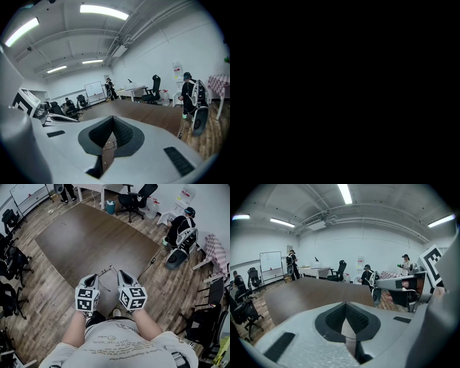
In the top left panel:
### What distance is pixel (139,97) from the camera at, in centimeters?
265.9

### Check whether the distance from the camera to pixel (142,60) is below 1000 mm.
no

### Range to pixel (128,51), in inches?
99.8

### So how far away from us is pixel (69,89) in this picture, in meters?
3.299

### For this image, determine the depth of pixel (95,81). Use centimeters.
408.2

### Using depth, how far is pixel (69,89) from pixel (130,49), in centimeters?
466.9

